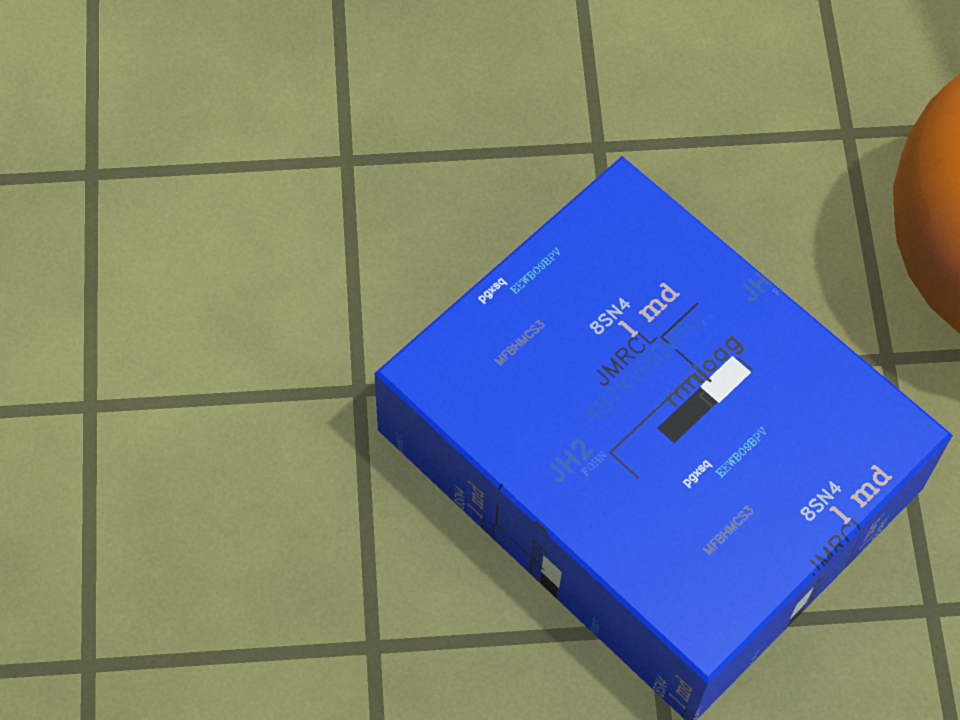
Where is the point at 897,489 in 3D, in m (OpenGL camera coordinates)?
(0.078, -0.024, -0.389)

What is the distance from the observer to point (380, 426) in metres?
0.42

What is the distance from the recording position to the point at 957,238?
39.4 centimetres

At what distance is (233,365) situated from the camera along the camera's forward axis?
429 mm

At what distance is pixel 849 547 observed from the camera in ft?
1.29

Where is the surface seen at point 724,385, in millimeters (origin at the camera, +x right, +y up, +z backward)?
(46, -5, -397)

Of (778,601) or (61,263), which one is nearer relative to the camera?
(778,601)

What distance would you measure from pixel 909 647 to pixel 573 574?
0.07 m

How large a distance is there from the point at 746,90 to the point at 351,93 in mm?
87

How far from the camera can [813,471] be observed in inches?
15.33

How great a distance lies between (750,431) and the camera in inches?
15.46

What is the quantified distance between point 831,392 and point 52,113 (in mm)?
180

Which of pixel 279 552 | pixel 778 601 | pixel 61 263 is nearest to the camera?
pixel 778 601

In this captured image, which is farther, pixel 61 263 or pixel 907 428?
pixel 61 263

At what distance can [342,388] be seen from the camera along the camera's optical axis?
42.7 centimetres

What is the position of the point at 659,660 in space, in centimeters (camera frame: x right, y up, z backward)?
(3.3, -5.5, -38.4)

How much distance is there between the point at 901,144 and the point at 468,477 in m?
0.13

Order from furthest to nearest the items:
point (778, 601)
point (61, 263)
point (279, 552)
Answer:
point (61, 263)
point (279, 552)
point (778, 601)

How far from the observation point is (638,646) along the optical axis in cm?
38.8

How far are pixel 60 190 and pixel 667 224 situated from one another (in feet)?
0.43

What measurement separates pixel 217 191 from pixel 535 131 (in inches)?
2.76

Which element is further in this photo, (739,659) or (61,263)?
(61,263)

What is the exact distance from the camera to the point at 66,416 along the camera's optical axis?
16.65 inches
